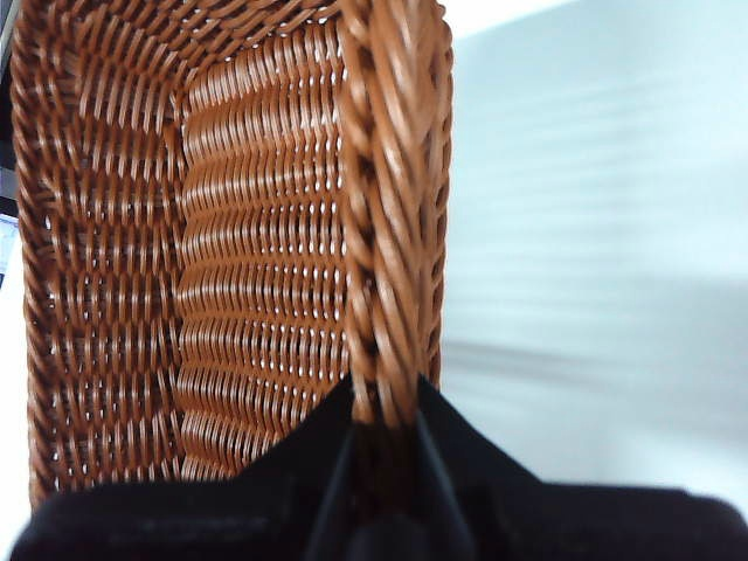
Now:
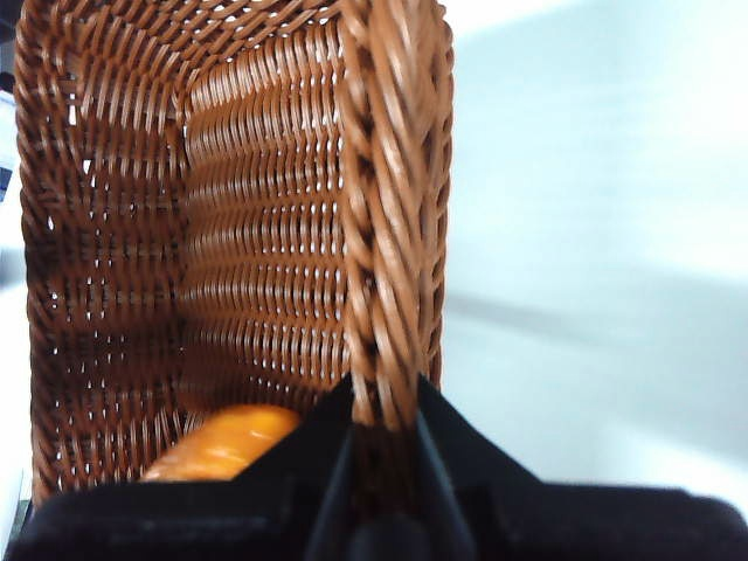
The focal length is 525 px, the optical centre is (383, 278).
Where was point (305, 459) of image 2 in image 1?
on the gripper
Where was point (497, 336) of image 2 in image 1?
hidden
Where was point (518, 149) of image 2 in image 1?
hidden
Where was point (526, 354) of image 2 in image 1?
hidden
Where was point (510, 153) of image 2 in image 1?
hidden
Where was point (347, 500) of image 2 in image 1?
on the gripper
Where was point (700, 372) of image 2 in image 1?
[564, 424]
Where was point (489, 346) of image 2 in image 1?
hidden
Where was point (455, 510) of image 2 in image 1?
on the gripper
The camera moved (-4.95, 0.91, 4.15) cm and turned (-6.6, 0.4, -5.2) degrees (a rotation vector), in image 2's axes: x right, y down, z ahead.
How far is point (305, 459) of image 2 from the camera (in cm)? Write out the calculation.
Match in image 1: it moves with the camera, so can't triangulate
Depth ≈ 8.6 cm
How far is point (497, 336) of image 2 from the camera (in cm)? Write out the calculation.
Match in image 1: hidden, so can't triangulate
Depth ≈ 26.8 cm
